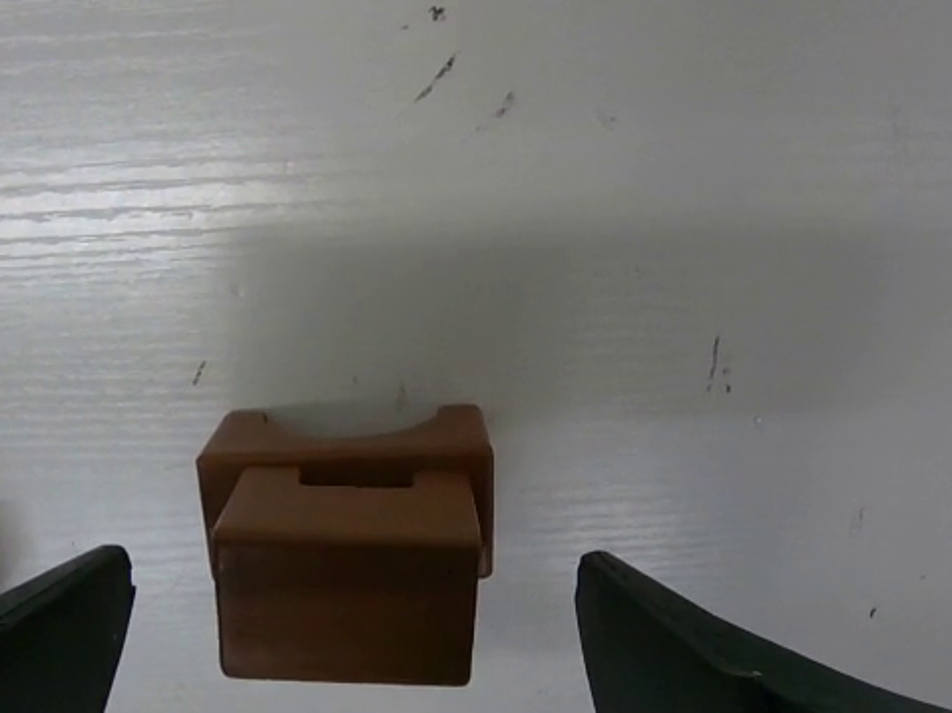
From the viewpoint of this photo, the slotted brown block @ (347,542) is 13.1 centimetres away.
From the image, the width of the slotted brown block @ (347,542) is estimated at 4.7 centimetres.
